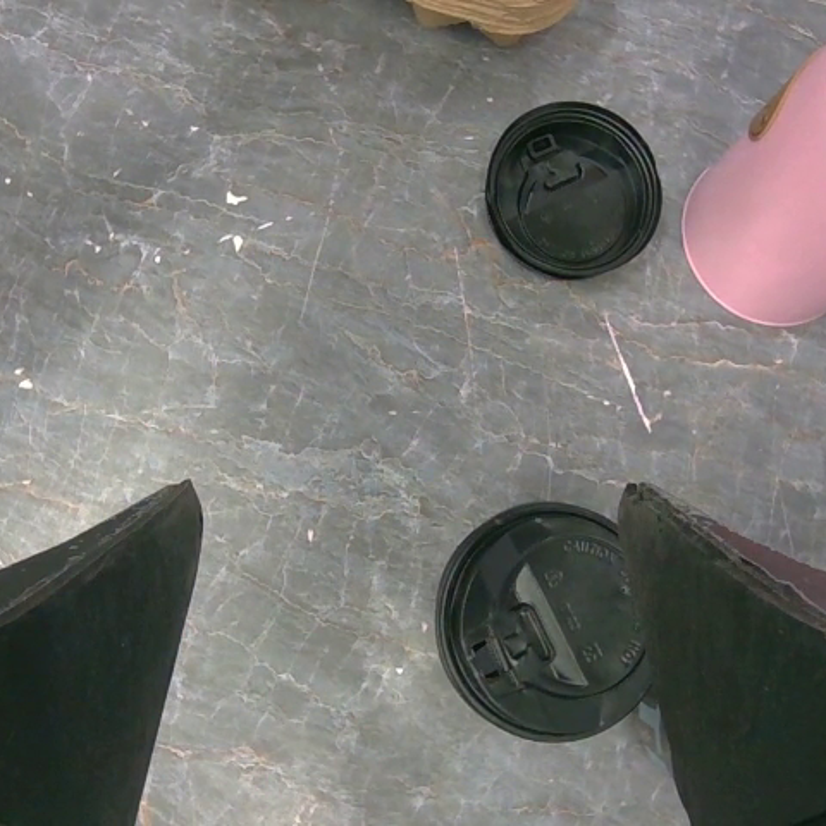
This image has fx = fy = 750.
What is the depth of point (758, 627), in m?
0.090
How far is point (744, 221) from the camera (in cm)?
36.2
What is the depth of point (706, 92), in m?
0.437
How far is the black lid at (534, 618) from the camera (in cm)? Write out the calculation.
Real size ~ 8.6 cm
Edge pixels: (508, 511), (565, 740)
Size in pixels = sqrt((565 - 508)**2 + (740 - 511)**2) = 236 px
Distance from the camera = focal length * real size / size in pixels = 750 * 8.6 / 236 = 27.3 cm
